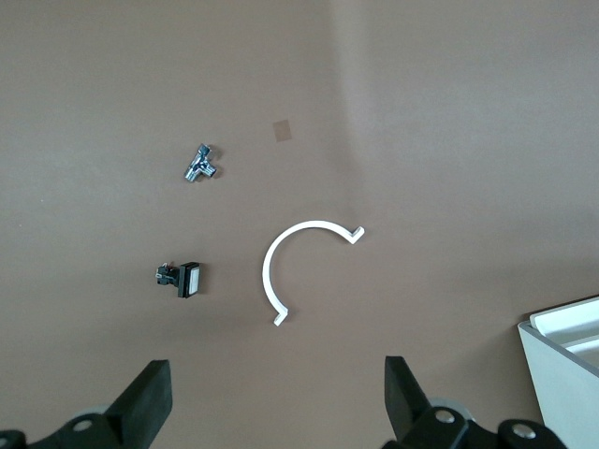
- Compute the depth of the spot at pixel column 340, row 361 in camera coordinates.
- 0.586 metres.
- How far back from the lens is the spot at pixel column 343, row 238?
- 0.565 metres.
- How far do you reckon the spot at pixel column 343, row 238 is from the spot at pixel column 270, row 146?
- 0.181 metres.
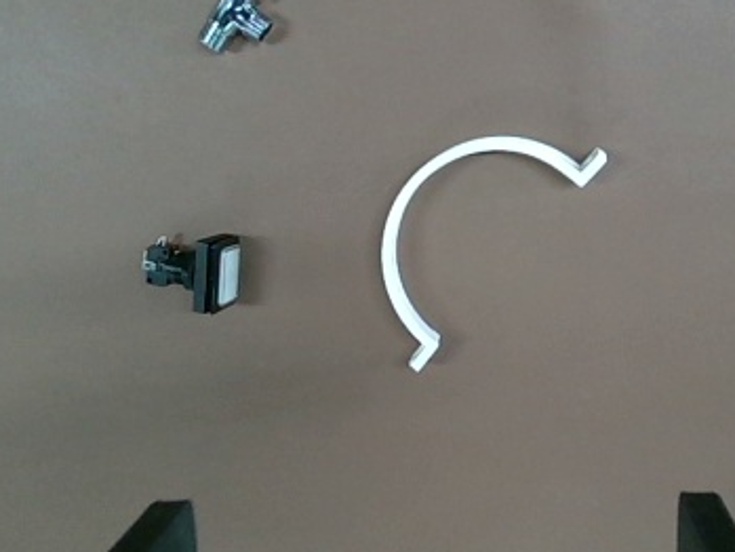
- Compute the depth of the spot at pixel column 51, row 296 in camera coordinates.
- 0.631 metres.
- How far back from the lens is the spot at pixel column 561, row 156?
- 0.542 metres.
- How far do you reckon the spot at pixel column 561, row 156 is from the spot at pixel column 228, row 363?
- 0.283 metres.
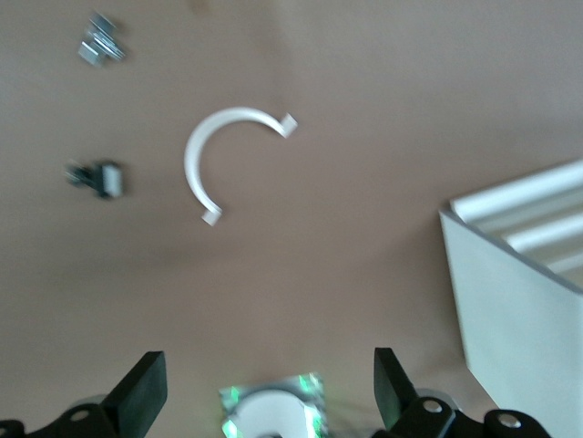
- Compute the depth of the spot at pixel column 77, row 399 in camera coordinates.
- 0.637 metres.
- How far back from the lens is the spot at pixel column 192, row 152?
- 0.509 metres.
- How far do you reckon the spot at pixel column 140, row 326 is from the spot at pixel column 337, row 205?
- 0.392 metres.
